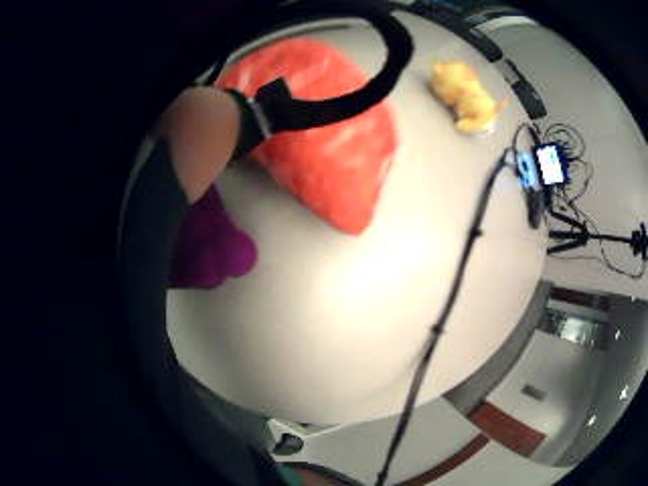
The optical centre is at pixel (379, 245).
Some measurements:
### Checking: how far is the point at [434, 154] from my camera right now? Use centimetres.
about 17 centimetres

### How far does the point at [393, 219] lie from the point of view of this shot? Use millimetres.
about 153 millimetres

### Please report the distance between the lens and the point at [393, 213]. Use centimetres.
about 15 centimetres

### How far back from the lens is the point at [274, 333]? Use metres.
about 0.11 metres

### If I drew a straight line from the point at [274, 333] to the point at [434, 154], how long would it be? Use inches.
about 10 inches

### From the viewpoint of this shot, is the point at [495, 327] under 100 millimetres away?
no

